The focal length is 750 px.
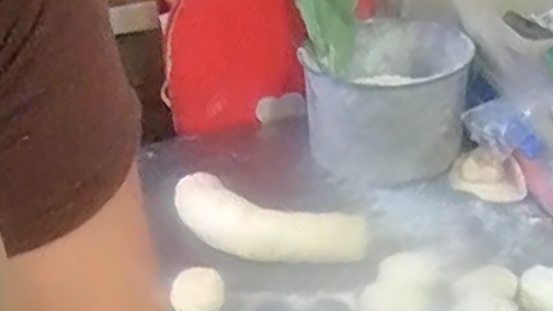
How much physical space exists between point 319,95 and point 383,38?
8.11 inches

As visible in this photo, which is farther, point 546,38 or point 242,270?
point 242,270

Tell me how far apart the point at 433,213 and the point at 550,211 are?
0.442 ft

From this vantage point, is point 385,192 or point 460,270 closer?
point 460,270

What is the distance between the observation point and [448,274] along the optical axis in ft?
2.532

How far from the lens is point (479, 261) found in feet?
2.568

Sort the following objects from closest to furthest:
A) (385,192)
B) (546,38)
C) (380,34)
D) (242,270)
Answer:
(546,38) → (242,270) → (385,192) → (380,34)

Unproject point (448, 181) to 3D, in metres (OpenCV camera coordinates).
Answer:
(0.217, 0.033, 0.937)

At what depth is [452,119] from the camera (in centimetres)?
89.5

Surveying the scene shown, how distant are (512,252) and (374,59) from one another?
1.216 ft

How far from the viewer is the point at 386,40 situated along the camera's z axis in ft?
3.441

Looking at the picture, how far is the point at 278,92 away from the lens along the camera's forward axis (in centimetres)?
107.2

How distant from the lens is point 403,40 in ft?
3.373

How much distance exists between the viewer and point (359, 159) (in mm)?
942

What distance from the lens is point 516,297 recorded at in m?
0.706

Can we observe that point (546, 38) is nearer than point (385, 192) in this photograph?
Yes

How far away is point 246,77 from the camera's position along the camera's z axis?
109.6 centimetres

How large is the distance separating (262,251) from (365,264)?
0.120m

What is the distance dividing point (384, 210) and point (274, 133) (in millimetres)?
244

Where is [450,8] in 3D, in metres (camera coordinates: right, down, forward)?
(0.226, -0.190, 0.975)

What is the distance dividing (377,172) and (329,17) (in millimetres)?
217

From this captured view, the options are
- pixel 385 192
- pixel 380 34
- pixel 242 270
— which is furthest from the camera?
pixel 380 34

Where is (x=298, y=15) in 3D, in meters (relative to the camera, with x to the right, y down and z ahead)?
(0.029, -0.182, 0.991)
